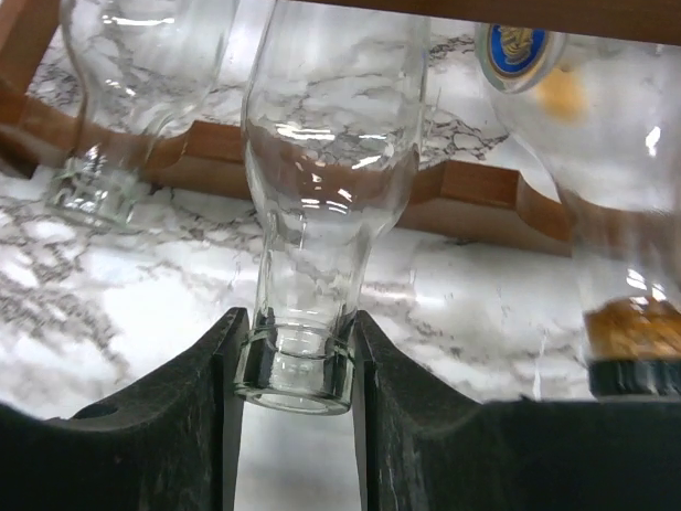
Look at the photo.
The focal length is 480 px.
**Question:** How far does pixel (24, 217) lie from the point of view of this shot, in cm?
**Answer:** 21.5cm

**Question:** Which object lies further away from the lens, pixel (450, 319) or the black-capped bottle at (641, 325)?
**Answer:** pixel (450, 319)

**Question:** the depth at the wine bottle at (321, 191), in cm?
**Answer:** 13.3cm

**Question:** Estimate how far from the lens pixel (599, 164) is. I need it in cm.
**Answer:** 13.9cm

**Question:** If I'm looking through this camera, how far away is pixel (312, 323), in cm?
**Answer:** 12.6cm

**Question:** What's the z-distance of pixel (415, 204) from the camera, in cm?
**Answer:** 17.8cm

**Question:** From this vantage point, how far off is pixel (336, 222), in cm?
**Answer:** 13.3cm

